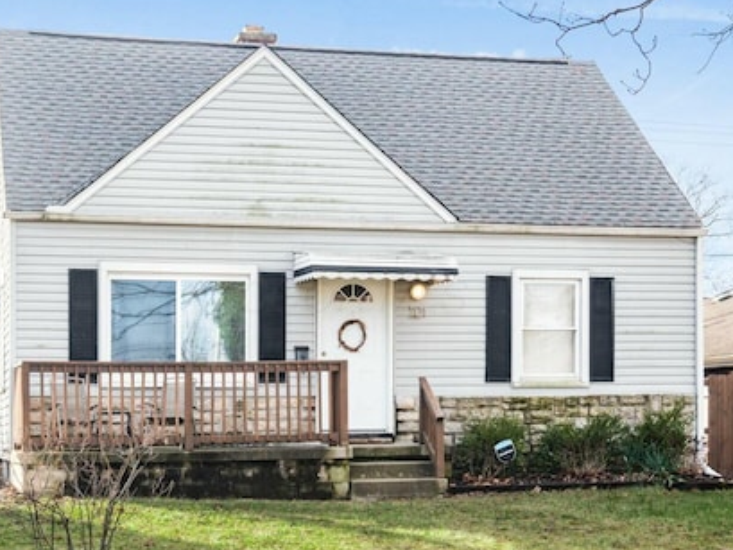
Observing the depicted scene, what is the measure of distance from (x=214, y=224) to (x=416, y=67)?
5641mm

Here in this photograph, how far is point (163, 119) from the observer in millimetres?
17524

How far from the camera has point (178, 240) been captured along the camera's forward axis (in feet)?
53.0

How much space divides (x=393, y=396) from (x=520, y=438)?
1.71 m

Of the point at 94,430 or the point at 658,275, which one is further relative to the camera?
the point at 658,275

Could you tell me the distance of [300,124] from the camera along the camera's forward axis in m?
16.7

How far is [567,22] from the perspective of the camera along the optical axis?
705 cm

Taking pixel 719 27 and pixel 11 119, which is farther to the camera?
pixel 11 119

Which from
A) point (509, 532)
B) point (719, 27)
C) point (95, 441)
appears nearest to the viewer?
point (719, 27)

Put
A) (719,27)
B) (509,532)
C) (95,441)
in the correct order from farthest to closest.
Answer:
1. (95,441)
2. (509,532)
3. (719,27)

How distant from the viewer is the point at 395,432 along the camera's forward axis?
16662 millimetres

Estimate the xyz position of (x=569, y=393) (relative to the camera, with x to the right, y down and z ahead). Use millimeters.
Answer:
(2698, 1576, 17365)

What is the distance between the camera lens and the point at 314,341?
16576 millimetres

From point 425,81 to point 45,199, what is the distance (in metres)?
6.78

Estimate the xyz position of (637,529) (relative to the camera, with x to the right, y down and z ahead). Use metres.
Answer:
(2.56, 2.41, 12.33)

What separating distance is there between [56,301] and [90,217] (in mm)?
1092

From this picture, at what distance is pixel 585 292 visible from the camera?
57.5ft

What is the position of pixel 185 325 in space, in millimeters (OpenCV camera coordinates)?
(-2240, 621, 16095)

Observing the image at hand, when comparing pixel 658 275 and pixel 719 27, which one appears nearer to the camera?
pixel 719 27

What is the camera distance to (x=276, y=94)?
54.6 feet

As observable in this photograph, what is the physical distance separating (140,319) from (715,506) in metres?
7.08

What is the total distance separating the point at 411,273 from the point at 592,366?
10.1 ft

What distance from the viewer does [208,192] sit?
1633 cm
